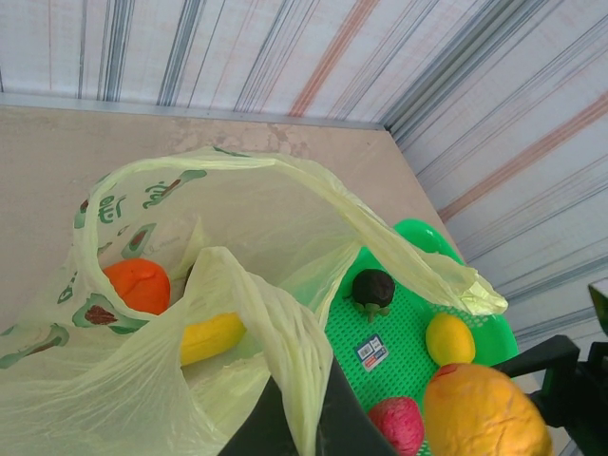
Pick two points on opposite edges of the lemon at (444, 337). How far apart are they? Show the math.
Physical span ≈ 6.6 cm
Edge pixels: (425, 340), (471, 335)
Span in the image = √((471 - 425)² + (340 - 335)²) = 46 px
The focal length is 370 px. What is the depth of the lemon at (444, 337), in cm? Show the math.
Depth = focal length × physical span / span in the image = 370 × 6.6 / 46 = 53.1 cm
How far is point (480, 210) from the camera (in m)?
0.795
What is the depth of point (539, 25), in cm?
67.2
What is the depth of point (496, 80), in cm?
73.9
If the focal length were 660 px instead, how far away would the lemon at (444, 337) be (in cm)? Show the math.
Depth = focal length × physical span / span in the image = 660 × 6.6 / 46 = 94.7 cm
